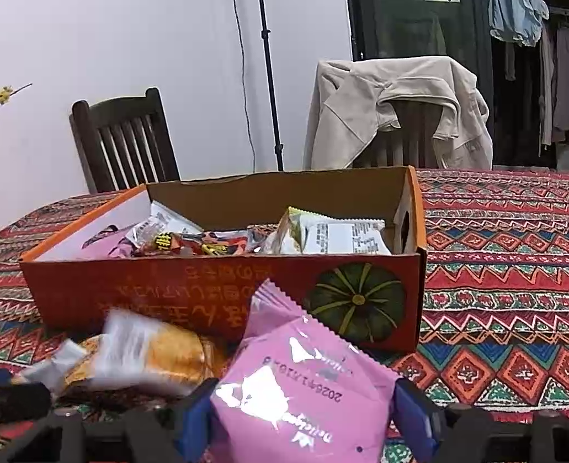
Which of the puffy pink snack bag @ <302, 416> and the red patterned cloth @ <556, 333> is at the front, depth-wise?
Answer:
the puffy pink snack bag
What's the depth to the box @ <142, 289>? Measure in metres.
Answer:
0.277 m
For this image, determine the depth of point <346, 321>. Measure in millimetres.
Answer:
248 mm
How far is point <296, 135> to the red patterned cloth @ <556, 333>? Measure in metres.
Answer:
1.826 m
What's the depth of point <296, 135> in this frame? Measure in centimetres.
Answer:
197.8 cm
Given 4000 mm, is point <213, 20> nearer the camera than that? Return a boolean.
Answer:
true
